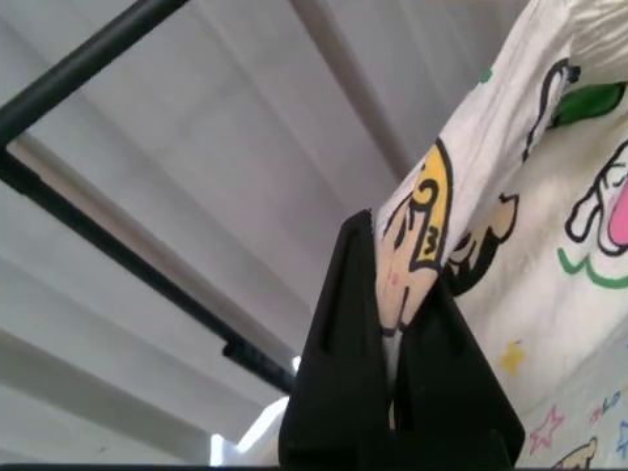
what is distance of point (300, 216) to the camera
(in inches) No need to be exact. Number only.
42
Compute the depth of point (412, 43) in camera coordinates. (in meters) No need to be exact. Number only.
0.98
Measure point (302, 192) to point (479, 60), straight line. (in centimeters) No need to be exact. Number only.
56
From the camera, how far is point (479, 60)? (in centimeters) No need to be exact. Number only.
105
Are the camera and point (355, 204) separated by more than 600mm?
Yes
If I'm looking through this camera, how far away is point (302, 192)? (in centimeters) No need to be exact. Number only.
104
